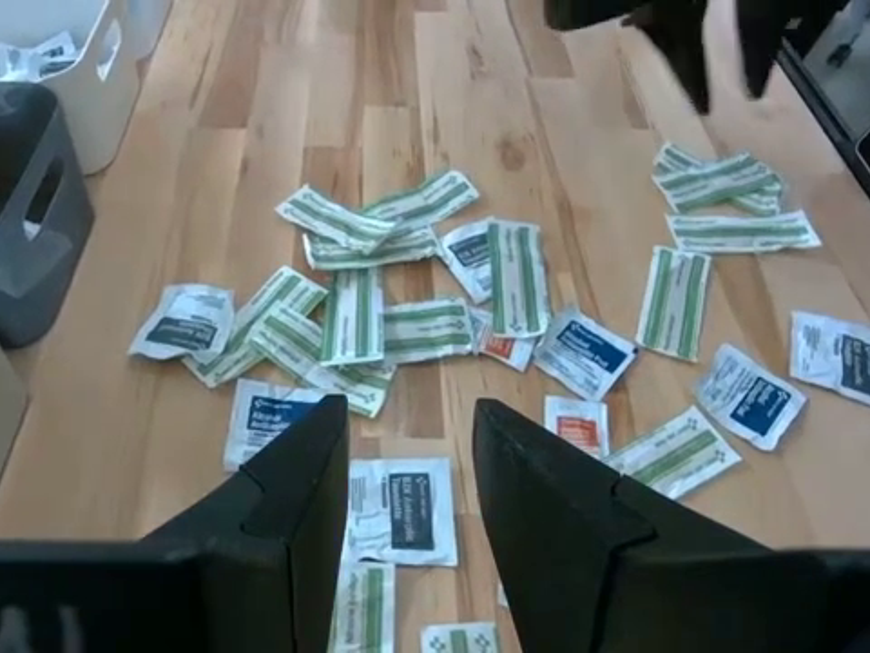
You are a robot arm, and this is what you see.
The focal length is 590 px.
If this photo were turned upside down, would the packet at x=747, y=398 show up to the left or right of the blue label at x=577, y=338?
Answer:
Left.
Is pulling the packet at x=747, y=398 to the left in the photo a way to move it away from the blue label at x=577, y=338?
Answer:
No.
